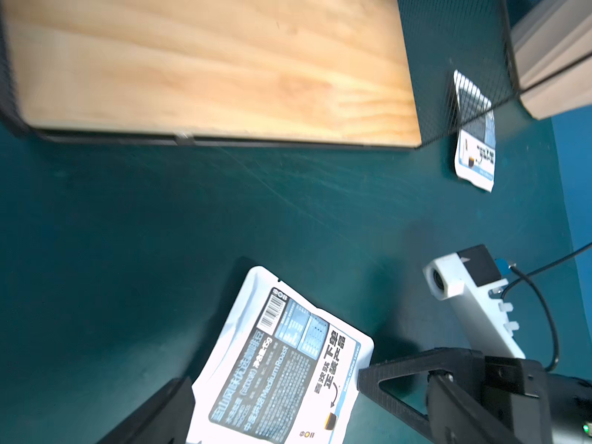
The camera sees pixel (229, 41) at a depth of 16.6 cm.
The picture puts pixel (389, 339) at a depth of 21.1 cm.
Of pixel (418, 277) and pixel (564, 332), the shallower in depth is pixel (418, 277).
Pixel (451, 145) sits 29.1 cm from the camera.
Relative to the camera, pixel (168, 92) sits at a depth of 14.6 cm.
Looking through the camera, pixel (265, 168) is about 18.2 cm away.
